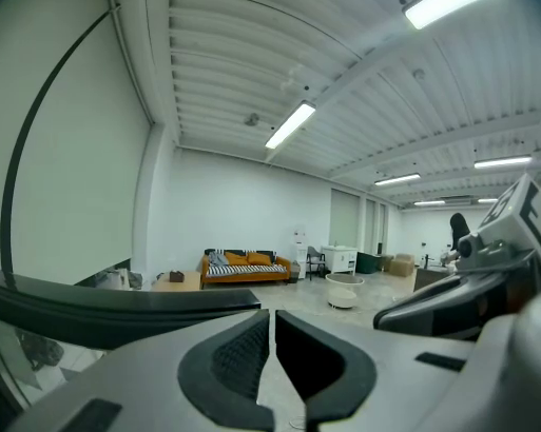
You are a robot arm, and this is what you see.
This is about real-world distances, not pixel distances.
distance from point (368, 110) to point (206, 208)? Reply in plain English.
Roughly 3.42m.
distance from point (401, 279) to point (232, 128)? Reply in plain English.
Roughly 5.84m.
distance from point (252, 218) to point (138, 140)? Reply in plain English.
Roughly 2.64m.
